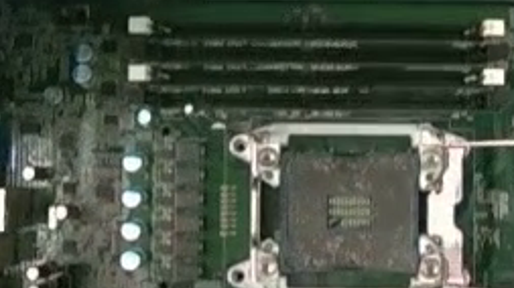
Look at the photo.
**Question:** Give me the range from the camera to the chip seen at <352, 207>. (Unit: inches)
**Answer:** 14

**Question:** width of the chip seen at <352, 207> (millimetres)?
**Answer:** 59

